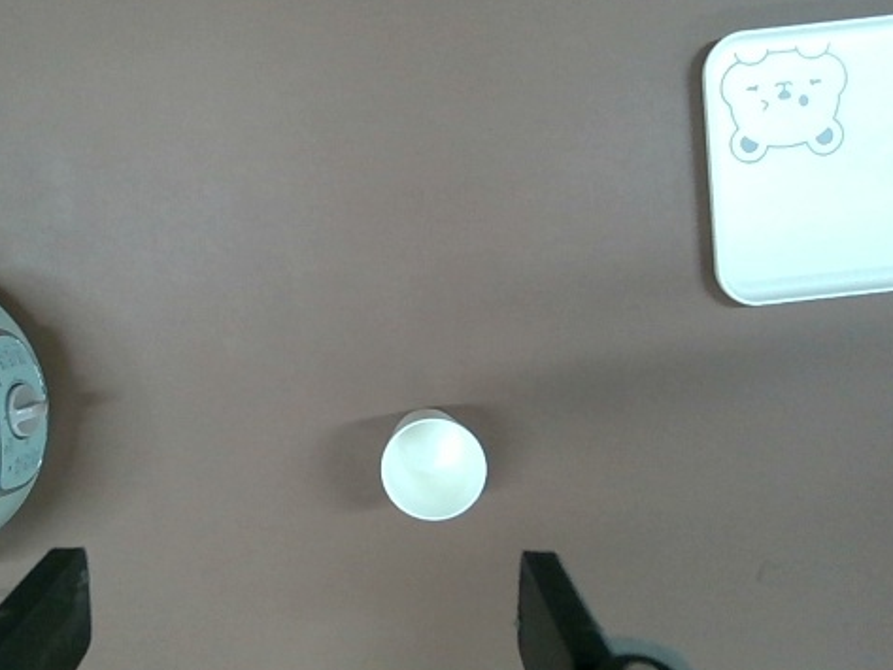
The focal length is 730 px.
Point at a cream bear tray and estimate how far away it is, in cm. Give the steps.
Location: (824, 259)
Endpoints: (822, 23), (840, 296)
Size in the image = sqrt((840 - 822)^2 + (296 - 23)^2) = 274 px
Actual size: about 22.3 cm
Depth = focal length * actual size / size in the image = 730 * 22.3 / 274 = 59.4 cm
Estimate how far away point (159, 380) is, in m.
0.620
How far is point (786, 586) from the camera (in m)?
0.628
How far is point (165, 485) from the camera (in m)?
0.627
